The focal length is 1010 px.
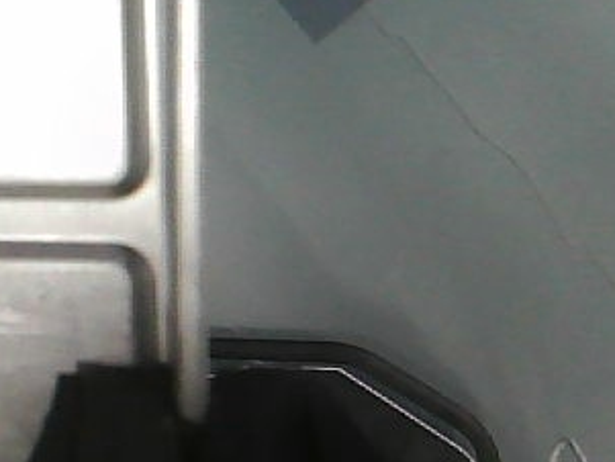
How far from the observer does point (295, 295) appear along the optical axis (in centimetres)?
95.3

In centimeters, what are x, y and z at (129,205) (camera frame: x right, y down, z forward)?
(-2.1, -0.3, 11.7)

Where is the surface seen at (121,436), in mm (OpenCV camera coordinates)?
(-18, 20, 96)

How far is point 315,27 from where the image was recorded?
99.2cm

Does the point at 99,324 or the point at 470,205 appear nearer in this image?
the point at 99,324

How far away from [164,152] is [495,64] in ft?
2.827

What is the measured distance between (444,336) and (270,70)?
1.013 feet

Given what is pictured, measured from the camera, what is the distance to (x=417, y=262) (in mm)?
981

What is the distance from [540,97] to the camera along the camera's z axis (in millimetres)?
934

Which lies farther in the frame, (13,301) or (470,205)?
(470,205)

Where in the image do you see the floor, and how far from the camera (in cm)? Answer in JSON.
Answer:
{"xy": [544, 15], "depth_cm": 95.2}

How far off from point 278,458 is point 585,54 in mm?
898

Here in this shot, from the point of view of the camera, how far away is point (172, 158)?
117 millimetres

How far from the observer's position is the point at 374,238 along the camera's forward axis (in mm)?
981

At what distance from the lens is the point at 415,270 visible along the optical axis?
0.982 m

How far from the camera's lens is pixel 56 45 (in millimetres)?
110

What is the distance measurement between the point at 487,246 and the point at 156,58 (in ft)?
2.873

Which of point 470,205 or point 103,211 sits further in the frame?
point 470,205
